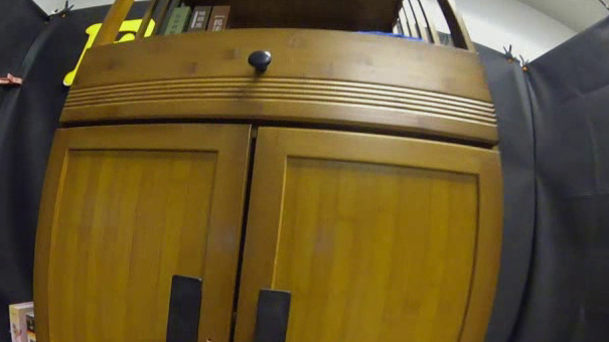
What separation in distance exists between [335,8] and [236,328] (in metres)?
0.871

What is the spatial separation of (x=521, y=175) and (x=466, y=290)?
904 millimetres

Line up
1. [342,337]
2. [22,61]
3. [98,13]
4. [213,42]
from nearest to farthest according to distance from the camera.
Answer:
[342,337] → [213,42] → [22,61] → [98,13]

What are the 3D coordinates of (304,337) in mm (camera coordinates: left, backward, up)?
(-6, -280, -185)

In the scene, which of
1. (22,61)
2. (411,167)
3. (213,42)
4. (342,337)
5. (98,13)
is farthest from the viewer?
(98,13)

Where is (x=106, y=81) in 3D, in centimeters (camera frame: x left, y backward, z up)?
(25.9, -36.4, 14.8)

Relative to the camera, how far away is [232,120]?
0.346 meters

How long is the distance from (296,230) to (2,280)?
977 mm

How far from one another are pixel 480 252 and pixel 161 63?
0.453 m

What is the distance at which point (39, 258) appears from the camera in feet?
0.941

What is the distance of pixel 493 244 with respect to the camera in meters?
0.298

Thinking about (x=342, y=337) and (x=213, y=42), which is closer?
(x=342, y=337)

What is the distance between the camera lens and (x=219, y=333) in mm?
278

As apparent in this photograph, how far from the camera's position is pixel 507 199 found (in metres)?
0.927

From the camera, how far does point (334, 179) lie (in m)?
0.321

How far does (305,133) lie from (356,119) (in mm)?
58

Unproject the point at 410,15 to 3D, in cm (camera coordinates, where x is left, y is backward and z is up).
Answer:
(-27.4, -68.7, 43.7)

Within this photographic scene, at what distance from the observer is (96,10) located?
0.940 meters

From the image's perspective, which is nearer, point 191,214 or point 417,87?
point 191,214

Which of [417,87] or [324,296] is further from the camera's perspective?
[417,87]

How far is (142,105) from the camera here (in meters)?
0.349

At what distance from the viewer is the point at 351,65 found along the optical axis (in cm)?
36.5

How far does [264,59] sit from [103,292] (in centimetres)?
35.3
